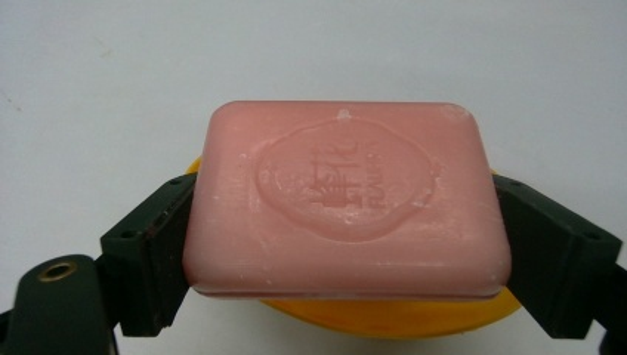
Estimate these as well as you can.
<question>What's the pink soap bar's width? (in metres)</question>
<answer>0.051</answer>
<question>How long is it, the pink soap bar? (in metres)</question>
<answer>0.074</answer>
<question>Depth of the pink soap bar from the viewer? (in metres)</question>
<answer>0.075</answer>
